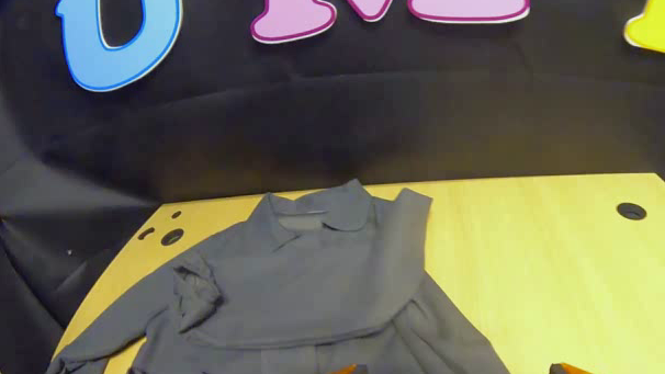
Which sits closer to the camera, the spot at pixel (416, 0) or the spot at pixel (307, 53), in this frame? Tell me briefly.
The spot at pixel (416, 0), it seems.
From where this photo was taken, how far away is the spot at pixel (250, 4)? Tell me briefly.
About 15.9 in from the camera.
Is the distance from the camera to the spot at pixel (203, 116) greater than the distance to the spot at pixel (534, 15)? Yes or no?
yes
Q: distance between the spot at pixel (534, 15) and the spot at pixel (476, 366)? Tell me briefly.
Roughly 18.6 in in a straight line.
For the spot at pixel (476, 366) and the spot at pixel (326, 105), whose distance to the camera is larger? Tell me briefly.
The spot at pixel (326, 105) lies farther out.
